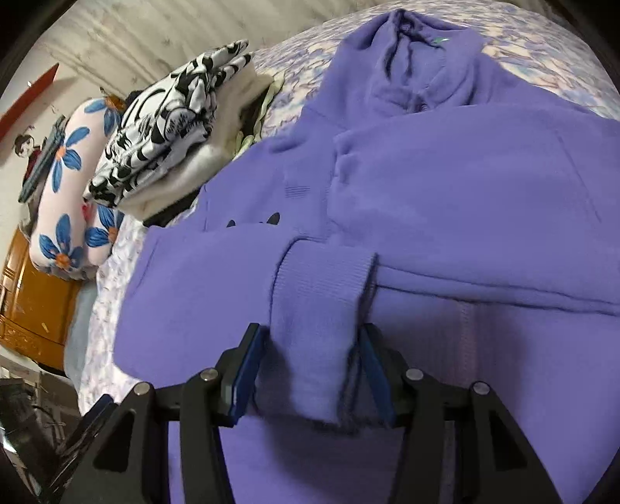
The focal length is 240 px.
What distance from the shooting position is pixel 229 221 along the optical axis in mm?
204

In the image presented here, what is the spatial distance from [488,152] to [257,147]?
0.736 feet

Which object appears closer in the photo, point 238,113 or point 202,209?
point 202,209

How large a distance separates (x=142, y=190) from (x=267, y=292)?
31.2 centimetres

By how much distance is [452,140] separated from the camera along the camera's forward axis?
12.5 centimetres

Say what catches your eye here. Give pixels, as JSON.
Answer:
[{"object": "wooden cabinet", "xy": [31, 302]}]

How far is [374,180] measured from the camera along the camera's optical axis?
14.1 centimetres

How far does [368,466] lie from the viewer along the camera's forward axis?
0.08 meters

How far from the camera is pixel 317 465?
0.09 metres

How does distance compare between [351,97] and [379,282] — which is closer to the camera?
[379,282]

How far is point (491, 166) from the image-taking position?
0.355 feet

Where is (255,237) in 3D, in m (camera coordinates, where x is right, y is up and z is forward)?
(-0.035, 0.019, 0.148)

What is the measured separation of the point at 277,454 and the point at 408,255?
5.24 inches

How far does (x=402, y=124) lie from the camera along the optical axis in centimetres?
14.7

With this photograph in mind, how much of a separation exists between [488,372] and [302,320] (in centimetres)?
9.6

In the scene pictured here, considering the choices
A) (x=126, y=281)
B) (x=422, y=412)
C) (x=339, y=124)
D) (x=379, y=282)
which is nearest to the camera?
(x=422, y=412)

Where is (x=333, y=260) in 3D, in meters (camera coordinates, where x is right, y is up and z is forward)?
(0.012, 0.004, 0.122)

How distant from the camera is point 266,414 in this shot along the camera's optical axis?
4.65 inches
